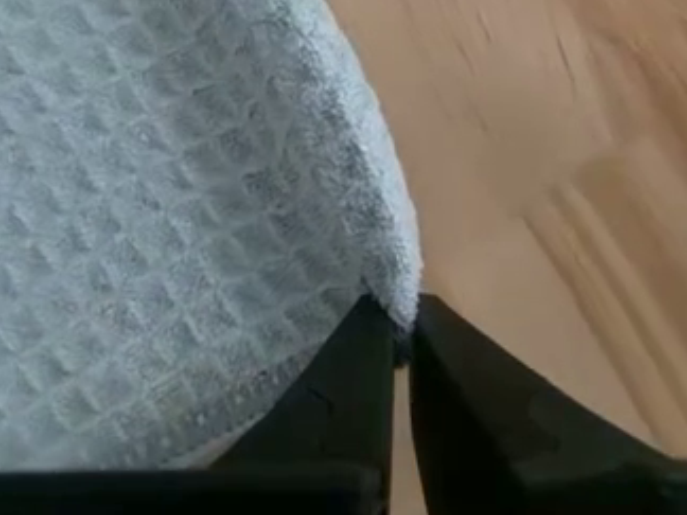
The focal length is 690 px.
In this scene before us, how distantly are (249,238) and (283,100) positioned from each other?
0.89 inches

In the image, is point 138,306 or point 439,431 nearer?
point 439,431

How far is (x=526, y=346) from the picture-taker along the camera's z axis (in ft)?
0.386

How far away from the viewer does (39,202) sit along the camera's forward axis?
4.40 inches

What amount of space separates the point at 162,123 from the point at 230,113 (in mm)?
11

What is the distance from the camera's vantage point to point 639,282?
117mm

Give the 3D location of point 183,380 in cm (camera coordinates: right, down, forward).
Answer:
(-2.6, 2.0, 11.2)

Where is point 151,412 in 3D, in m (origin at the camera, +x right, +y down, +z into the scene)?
(-0.031, 0.025, 0.112)

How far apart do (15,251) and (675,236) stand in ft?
0.362

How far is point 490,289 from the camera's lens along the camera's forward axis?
11.7 centimetres

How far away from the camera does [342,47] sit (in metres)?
0.106

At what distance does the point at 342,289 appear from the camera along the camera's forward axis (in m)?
0.109

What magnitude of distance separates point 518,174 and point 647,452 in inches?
2.42

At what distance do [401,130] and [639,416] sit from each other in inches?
2.48

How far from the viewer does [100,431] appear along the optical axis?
11.3 centimetres

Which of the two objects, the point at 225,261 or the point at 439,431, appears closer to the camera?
the point at 439,431

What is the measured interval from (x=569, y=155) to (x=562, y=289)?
2.3 cm

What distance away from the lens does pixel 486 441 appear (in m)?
0.065

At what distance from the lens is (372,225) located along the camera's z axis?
0.106 m

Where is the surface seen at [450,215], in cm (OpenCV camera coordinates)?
(1.8, -0.7, 11.6)

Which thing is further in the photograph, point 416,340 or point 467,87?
point 467,87
